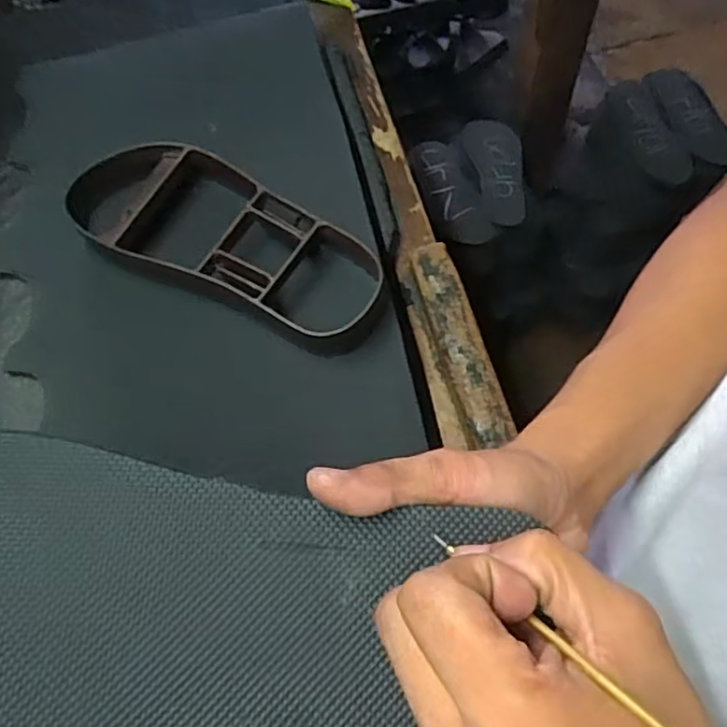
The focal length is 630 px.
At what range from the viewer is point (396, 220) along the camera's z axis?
63.8 centimetres

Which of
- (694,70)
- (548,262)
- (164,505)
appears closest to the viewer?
(164,505)

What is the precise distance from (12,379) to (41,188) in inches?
7.80

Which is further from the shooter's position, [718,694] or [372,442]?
[372,442]

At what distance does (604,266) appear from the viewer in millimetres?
1348

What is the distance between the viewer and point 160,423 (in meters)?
0.527

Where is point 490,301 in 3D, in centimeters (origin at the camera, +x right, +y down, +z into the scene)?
(27.3, -13.4, 136.7)

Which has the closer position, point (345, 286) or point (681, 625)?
point (681, 625)

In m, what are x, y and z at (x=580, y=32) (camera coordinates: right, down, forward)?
(0.366, -0.558, 1.070)

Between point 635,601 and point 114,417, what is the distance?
0.434 metres

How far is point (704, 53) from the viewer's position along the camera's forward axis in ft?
5.851

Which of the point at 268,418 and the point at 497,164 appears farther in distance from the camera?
the point at 497,164

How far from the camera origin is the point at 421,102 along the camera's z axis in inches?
70.14

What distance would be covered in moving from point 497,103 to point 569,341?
0.911m

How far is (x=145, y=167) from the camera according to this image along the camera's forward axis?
1.818 feet

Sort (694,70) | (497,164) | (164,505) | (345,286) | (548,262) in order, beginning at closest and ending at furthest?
(164,505) < (345,286) < (497,164) < (548,262) < (694,70)

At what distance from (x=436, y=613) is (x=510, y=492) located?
0.319 ft

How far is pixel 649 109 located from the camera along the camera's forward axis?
113.6 cm

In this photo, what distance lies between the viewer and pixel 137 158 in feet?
1.803

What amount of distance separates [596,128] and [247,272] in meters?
1.056

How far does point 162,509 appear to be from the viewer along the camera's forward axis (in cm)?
24.2

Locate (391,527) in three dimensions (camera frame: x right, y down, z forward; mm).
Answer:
(11, 63, 245)

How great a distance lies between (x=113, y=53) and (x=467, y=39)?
1480 millimetres
